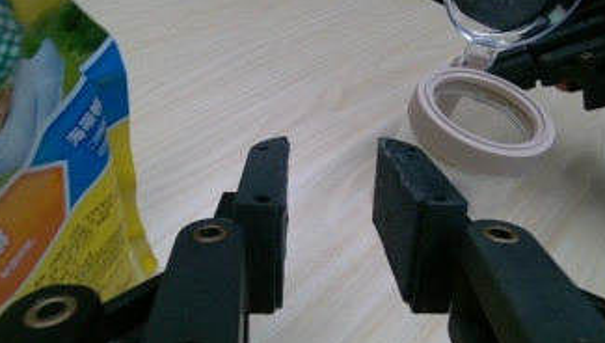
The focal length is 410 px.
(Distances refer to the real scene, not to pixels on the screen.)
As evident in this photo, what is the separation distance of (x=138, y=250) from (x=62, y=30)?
122 mm

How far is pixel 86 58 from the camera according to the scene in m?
0.13

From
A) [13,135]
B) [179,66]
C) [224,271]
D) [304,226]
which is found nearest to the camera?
[224,271]

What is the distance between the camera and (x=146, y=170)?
283 millimetres

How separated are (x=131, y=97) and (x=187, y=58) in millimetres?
74

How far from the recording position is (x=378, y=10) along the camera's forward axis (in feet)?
1.68

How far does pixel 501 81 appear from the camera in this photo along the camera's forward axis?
0.818 ft

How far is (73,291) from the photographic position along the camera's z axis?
0.06m

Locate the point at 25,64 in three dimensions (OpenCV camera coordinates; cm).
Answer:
(-7.2, -2.8, 10.5)

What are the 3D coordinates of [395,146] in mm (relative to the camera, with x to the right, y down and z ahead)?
(25, -7, 109)

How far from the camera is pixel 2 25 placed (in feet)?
0.31

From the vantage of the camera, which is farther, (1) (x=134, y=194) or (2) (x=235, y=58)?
(2) (x=235, y=58)

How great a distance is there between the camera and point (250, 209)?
81 millimetres

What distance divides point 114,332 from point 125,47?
368 millimetres

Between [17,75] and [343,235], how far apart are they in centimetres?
20.5

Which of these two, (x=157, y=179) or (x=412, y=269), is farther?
(x=157, y=179)

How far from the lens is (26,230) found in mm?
117

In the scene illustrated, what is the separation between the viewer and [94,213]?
14.5 cm

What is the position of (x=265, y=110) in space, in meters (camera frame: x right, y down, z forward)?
(-0.032, -0.051, 0.345)

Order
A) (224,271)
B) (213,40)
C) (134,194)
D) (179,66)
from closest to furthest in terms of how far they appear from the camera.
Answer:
1. (224,271)
2. (134,194)
3. (179,66)
4. (213,40)

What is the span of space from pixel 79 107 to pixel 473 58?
0.802 feet

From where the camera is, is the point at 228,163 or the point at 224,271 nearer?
the point at 224,271

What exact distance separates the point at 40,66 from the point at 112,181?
0.174 feet
